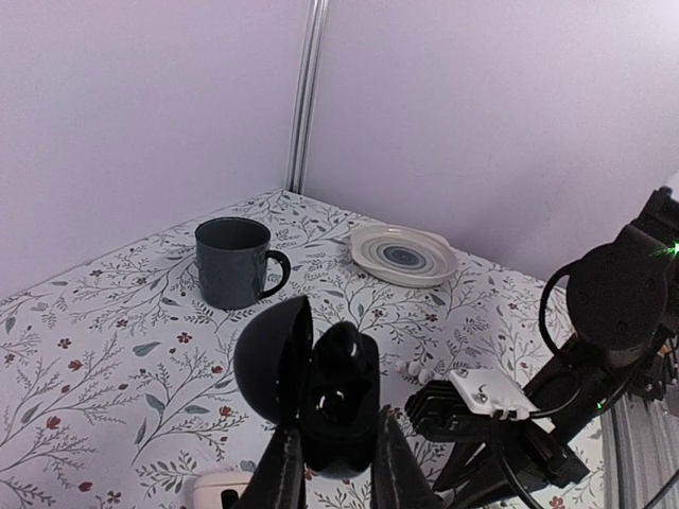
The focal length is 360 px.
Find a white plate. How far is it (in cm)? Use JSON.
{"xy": [406, 257], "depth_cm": 60.3}
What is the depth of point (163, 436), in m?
0.254
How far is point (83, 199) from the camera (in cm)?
41.6
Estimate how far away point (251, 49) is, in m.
0.594
